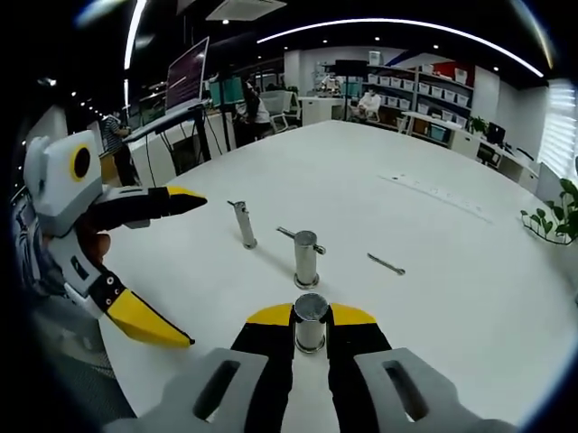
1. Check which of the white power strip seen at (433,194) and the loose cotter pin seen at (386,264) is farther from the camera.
The white power strip is the more distant one.
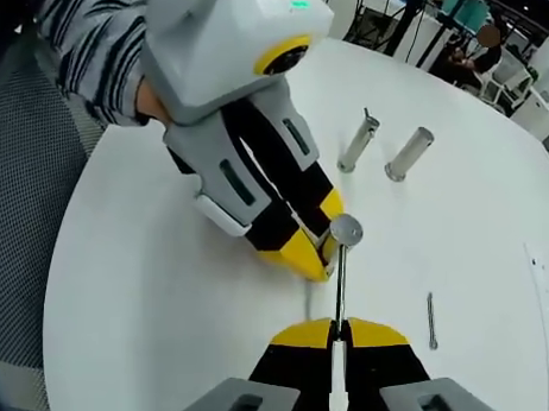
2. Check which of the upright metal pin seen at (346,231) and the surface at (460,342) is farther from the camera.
The surface at (460,342) is the more distant one.
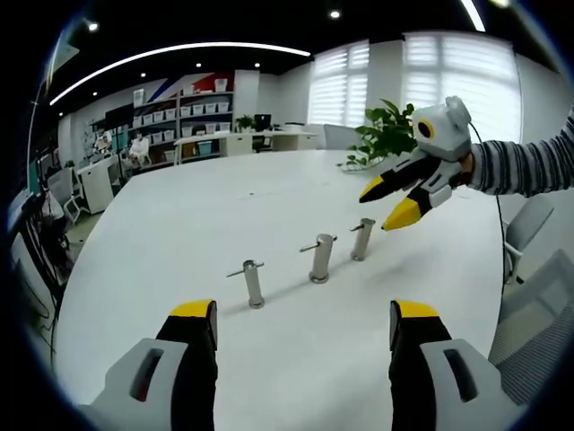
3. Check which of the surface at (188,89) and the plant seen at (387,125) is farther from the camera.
The surface at (188,89) is the more distant one.
